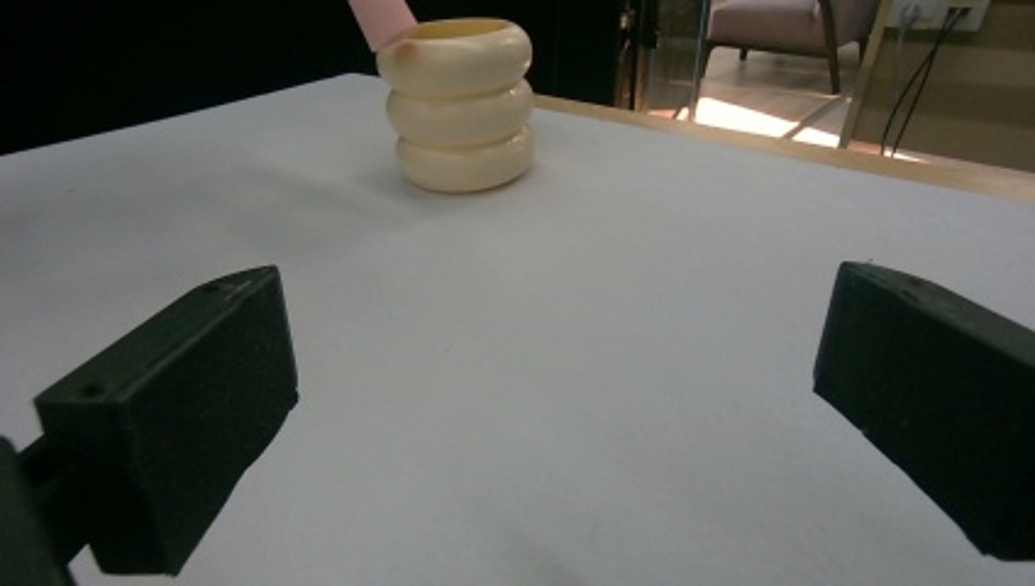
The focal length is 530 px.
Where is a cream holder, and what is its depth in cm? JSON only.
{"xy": [455, 67], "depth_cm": 32.0}
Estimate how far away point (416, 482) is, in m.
0.180
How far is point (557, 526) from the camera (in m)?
0.164
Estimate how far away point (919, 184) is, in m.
0.343
